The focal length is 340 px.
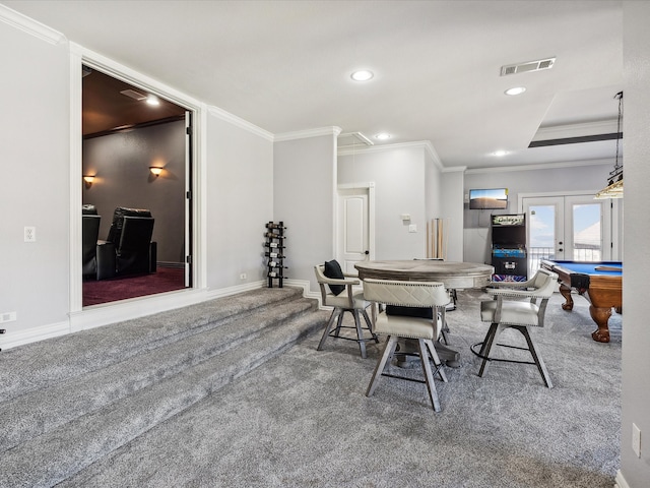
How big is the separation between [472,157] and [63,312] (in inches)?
274

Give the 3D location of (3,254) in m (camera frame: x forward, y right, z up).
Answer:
(2.42, -2.29, -0.08)

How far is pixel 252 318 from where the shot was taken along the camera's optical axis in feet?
12.5

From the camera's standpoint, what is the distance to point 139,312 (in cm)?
334

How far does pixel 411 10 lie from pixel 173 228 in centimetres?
529

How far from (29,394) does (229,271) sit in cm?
265

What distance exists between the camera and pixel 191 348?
287 cm

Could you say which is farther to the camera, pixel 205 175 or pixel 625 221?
pixel 205 175

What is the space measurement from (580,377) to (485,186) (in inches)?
236

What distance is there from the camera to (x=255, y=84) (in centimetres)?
357

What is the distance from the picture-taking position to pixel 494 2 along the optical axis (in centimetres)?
227

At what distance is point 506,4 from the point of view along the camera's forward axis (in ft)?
7.49

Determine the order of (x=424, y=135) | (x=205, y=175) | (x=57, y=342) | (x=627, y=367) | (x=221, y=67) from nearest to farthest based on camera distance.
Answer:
(x=627, y=367) < (x=57, y=342) < (x=221, y=67) < (x=205, y=175) < (x=424, y=135)

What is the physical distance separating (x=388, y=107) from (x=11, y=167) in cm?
365

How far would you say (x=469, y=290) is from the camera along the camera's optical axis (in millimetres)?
7363

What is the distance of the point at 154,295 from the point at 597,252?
27.5ft

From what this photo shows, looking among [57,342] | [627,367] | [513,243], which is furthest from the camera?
[513,243]

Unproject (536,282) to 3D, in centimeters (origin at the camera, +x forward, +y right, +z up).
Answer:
(300, 187, -34)

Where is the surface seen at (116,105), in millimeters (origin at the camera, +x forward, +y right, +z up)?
(5273, -3246, 2156)

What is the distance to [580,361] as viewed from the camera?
320 cm

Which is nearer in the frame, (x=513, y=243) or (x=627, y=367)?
(x=627, y=367)

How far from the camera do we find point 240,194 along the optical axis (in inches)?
188
